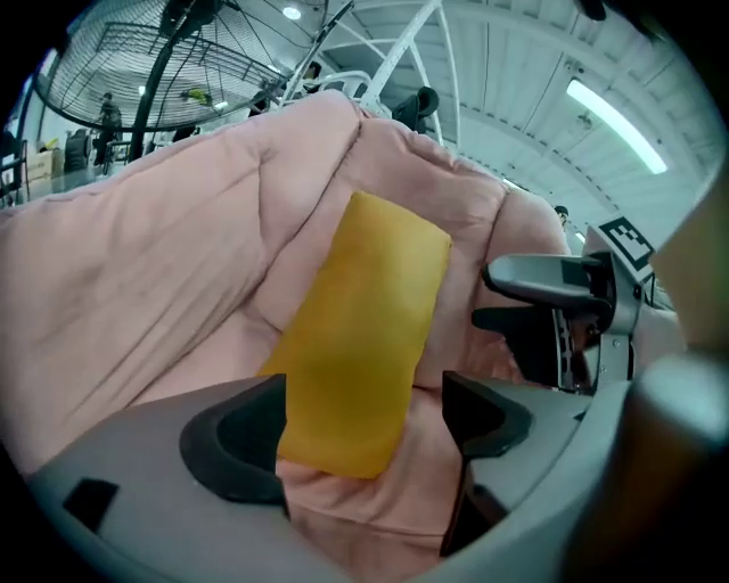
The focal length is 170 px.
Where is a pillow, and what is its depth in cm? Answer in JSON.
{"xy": [347, 353], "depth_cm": 14.5}
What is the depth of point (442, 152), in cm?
28.2
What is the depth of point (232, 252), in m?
0.165
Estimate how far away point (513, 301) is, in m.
0.237
